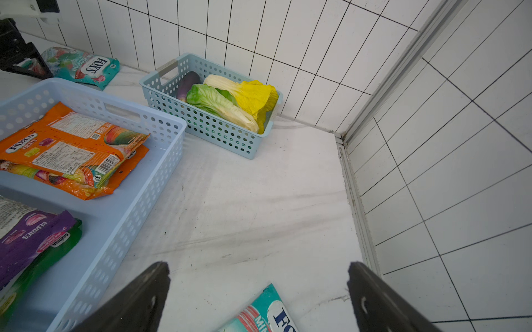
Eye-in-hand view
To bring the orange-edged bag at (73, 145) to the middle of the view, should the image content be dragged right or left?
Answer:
right
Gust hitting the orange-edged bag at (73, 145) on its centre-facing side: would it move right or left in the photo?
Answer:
left
